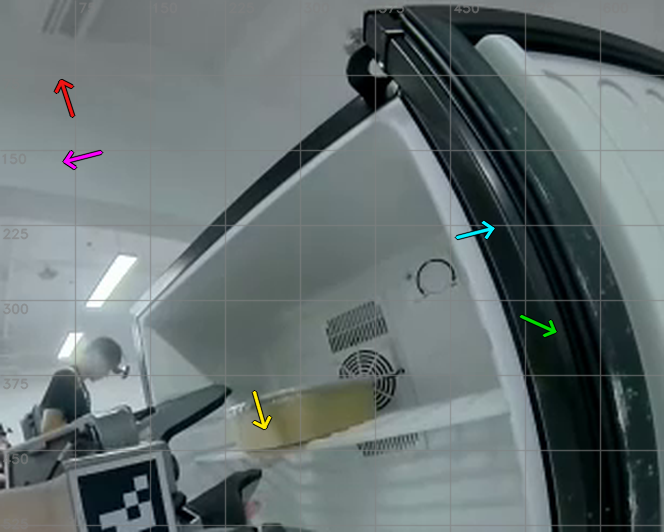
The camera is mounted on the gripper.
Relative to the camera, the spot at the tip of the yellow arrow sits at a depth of 25.0 centimeters.
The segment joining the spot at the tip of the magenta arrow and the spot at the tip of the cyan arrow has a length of 171.4 centimeters.
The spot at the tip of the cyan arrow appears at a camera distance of 14.2 centimeters.
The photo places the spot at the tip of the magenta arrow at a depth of 121.9 centimeters.
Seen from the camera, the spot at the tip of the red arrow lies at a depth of 136.5 centimeters.
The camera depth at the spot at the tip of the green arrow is 11.7 centimeters.
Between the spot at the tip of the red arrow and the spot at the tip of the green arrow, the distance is 219.4 centimeters.
